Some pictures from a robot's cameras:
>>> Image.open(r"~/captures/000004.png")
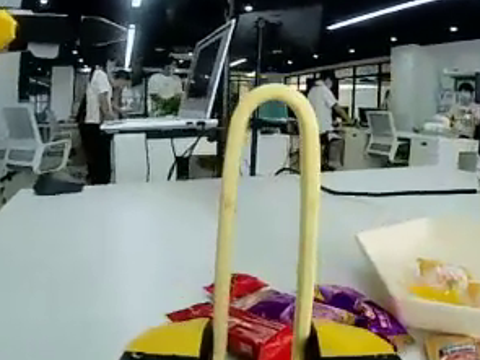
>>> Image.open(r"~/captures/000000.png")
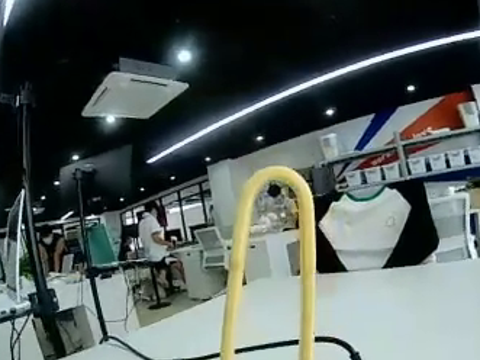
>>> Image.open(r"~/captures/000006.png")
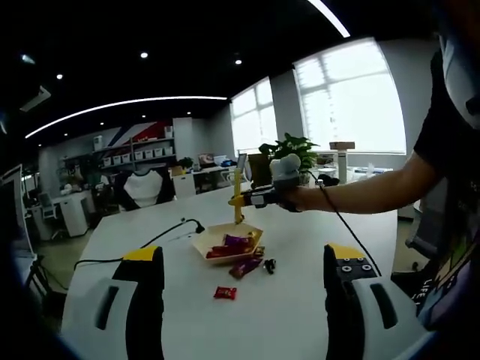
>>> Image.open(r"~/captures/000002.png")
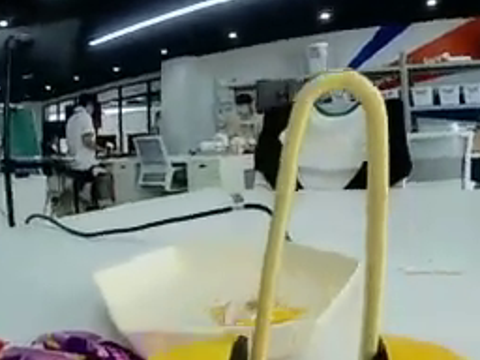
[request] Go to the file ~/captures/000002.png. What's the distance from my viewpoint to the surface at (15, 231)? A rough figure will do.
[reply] It's 63 cm away.
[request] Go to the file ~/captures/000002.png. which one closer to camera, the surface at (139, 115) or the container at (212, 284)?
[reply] The container at (212, 284), it seems.
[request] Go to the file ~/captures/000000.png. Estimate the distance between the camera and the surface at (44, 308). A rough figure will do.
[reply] Close to 61 cm.
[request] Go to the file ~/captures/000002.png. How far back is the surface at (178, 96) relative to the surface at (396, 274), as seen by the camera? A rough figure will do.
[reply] Close to 515 cm.
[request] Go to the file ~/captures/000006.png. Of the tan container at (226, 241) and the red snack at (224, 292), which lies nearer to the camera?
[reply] The red snack is in front.
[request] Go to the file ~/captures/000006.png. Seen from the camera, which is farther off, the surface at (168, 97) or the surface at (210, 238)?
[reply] Probably the surface at (168, 97).
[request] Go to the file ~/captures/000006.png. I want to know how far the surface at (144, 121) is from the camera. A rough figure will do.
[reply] Estimated at 420 cm.
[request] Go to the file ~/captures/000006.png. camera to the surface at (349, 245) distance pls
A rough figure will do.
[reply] I'd say 33 cm.
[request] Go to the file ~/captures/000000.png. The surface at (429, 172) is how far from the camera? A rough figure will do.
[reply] It's 380 cm away.
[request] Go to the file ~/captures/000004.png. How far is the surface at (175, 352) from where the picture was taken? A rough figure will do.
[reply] It's about 8 cm away.
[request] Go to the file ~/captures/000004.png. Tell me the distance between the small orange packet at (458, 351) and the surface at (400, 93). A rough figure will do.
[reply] Straight line: 587 cm.
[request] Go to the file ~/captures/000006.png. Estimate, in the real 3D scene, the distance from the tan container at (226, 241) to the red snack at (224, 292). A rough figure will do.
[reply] It's about 16 cm.
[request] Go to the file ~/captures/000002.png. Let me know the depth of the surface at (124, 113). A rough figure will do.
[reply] Around 576 cm.
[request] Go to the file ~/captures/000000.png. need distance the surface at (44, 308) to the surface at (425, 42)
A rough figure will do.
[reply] roughly 355 cm
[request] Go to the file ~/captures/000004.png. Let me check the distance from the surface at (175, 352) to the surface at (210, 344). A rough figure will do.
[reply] That's roughly 2 cm.
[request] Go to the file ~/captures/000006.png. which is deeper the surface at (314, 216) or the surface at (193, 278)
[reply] That would be the surface at (314, 216).
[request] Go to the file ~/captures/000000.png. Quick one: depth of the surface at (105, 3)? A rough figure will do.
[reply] 205 cm, roughly.
